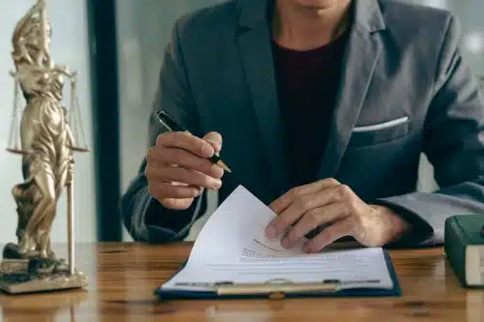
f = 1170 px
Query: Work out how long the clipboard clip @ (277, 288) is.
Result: approximately 0.12 metres
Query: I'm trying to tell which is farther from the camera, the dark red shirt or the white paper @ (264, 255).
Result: the dark red shirt
